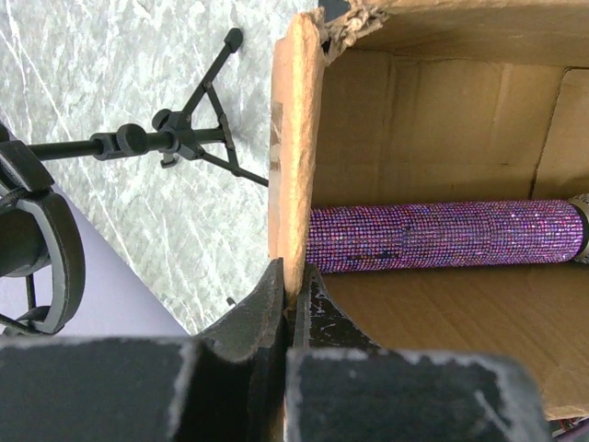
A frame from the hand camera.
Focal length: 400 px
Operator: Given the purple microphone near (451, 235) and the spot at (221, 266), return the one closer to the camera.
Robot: purple microphone near (451, 235)
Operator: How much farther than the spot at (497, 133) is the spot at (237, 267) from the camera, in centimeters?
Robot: 21.9
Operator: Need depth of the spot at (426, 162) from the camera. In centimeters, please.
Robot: 24.2
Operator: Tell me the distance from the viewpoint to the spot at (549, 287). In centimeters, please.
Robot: 23.3
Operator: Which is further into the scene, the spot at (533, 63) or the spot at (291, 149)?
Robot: spot at (533, 63)
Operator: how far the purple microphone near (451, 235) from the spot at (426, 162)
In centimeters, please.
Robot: 4.9
